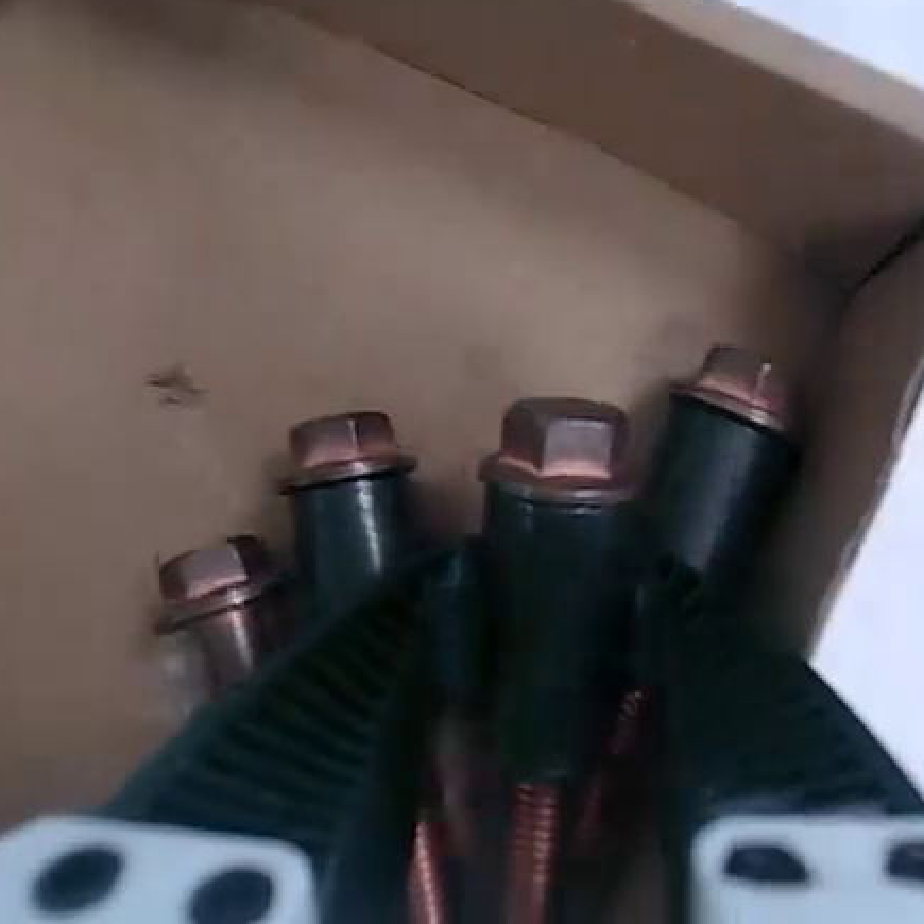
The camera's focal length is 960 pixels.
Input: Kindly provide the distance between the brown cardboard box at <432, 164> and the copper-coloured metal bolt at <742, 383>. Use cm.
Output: approx. 6.5 cm
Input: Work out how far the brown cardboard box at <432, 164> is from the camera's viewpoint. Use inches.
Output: approx. 6.3 in
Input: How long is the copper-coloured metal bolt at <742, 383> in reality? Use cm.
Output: approx. 1.4 cm
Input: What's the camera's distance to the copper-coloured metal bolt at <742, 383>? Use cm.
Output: approx. 13.8 cm
